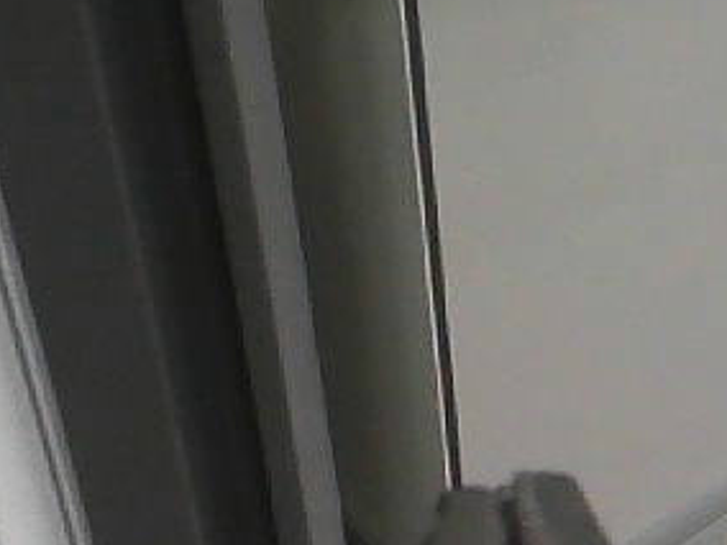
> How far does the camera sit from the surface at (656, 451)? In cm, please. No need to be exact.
around 122 cm
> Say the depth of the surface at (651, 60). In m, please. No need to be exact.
around 1.04 m
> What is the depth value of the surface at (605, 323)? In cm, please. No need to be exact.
around 111 cm
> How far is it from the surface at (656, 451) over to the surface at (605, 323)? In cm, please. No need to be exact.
around 18 cm
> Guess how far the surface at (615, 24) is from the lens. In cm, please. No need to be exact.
around 100 cm
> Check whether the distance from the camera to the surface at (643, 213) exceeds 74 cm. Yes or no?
yes
